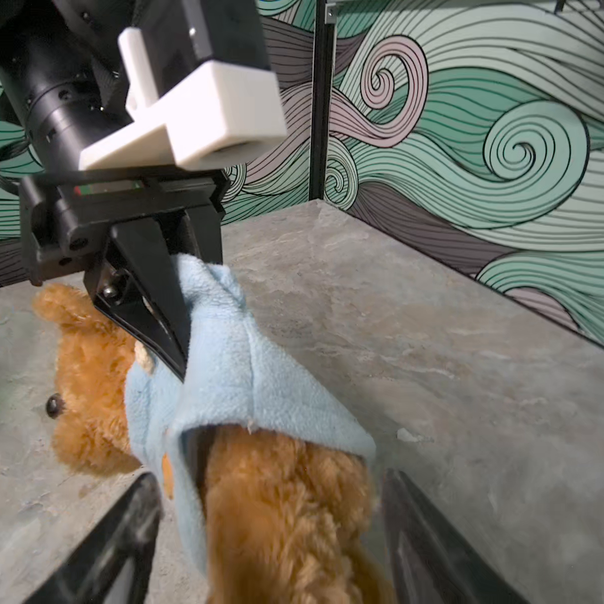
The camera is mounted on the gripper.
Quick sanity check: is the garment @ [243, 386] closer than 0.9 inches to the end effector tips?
No

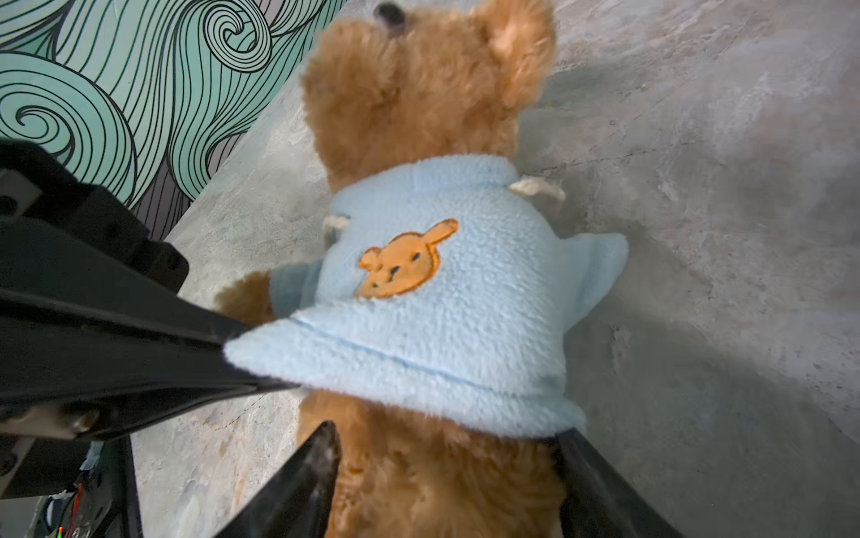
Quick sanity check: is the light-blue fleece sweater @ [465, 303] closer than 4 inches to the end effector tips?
Yes

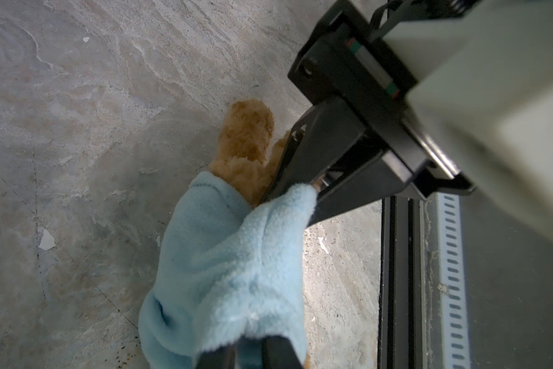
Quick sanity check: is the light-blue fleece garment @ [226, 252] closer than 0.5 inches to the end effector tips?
No

